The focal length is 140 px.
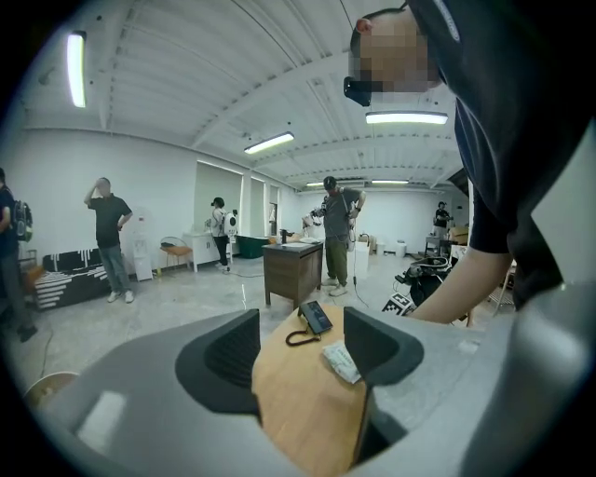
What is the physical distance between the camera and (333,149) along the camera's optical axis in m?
2.685

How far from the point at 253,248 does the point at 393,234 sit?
474.6 cm

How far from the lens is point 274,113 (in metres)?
1.782

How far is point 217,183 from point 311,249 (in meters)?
3.166

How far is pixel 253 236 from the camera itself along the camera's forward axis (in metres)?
4.471

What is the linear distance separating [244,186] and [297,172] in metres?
1.924

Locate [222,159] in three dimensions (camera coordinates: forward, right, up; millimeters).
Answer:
(3119, -2020, 2156)

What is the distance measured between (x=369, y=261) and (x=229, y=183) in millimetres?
4579

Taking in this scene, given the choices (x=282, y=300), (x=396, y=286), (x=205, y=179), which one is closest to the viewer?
(x=282, y=300)

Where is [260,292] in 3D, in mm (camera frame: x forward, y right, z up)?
(1951, -565, -745)

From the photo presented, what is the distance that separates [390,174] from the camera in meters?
3.601

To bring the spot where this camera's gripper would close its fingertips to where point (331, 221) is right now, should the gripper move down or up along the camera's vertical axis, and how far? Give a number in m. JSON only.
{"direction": "up", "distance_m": 0.336}

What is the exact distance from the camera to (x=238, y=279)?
2294 millimetres

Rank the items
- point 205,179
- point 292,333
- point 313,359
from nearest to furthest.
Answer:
point 313,359 < point 292,333 < point 205,179

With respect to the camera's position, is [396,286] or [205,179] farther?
[205,179]

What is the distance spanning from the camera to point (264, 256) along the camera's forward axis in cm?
154.5

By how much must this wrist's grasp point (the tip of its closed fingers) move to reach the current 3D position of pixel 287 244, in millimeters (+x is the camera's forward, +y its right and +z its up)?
(1574, -147, 14)

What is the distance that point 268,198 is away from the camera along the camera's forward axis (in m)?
4.837

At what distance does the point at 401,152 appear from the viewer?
251.8 centimetres

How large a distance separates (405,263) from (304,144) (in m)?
4.264

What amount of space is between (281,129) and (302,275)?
2655 mm

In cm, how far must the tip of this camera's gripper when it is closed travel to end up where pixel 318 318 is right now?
71.2

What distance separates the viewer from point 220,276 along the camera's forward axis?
93.43 inches

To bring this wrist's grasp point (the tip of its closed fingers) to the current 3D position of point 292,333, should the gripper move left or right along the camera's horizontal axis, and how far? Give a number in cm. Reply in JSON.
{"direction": "left", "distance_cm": 3.8}

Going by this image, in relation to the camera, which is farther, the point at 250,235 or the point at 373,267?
the point at 250,235

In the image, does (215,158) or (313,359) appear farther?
(215,158)

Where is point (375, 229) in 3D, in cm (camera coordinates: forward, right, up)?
(479.3, 284.5, 43.4)
